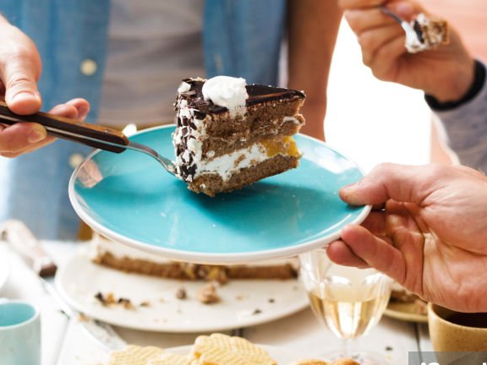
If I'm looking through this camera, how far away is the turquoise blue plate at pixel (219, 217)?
34.7 inches
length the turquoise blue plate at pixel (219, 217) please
8.1 inches
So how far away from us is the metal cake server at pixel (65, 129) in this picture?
35.5 inches
